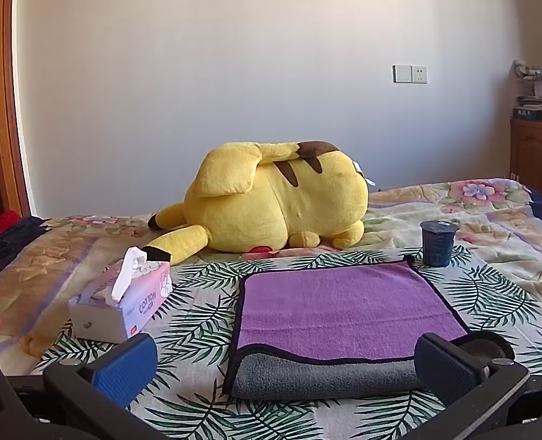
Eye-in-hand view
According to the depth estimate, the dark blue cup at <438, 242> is 0.63 metres from the camera.
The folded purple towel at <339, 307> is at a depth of 0.52 metres.
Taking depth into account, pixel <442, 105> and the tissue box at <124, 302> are 1.79 metres apart.
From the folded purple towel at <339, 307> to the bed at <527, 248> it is 0.50 metres.
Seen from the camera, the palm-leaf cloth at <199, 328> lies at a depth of 0.50 metres.
